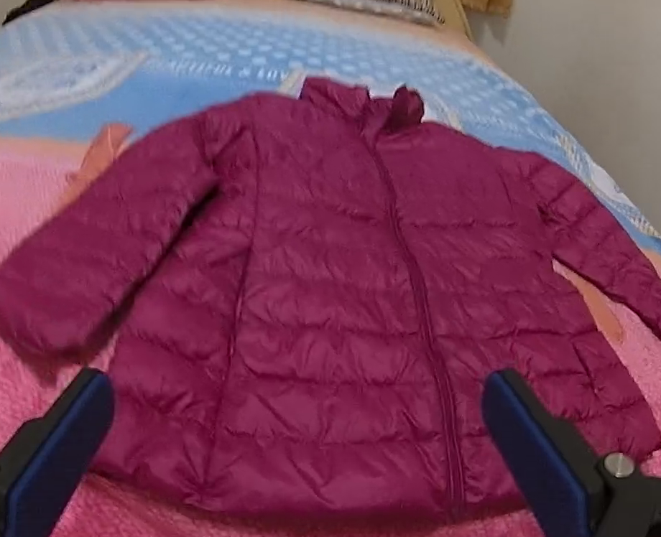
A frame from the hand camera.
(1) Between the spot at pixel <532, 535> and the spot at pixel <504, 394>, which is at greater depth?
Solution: spot at pixel <532, 535>
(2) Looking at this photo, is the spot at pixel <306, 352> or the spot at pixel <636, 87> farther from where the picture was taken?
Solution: spot at pixel <636, 87>
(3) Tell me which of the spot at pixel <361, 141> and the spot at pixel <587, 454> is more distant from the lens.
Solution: spot at pixel <361, 141>
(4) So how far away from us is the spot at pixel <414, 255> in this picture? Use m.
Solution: 0.416
